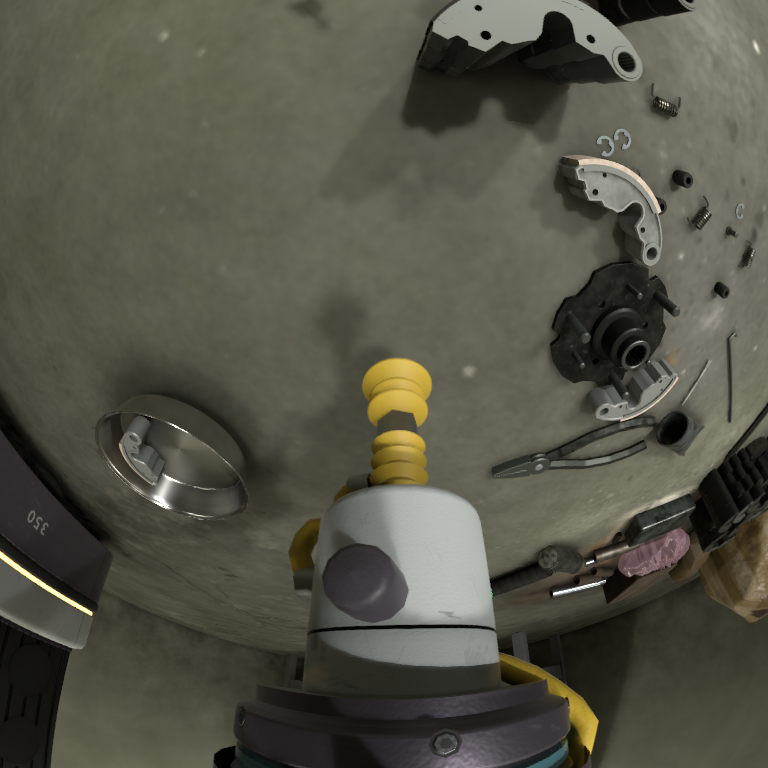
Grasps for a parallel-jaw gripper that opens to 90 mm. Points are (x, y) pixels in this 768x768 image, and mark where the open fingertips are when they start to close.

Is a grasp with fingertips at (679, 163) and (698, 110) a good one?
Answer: No

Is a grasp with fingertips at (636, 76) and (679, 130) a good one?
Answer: No

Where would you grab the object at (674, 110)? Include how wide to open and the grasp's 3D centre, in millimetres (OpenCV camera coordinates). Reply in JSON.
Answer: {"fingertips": [[647, 122], [669, 85]], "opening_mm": 33, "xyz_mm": [152, -155, 103]}

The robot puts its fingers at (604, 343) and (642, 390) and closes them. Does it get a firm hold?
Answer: No

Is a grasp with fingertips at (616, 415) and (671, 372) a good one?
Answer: No

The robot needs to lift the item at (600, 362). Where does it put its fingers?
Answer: [[580, 410], [628, 374]]

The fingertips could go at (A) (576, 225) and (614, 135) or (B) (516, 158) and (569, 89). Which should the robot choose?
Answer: A

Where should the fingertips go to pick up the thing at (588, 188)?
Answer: [[593, 227], [641, 165]]

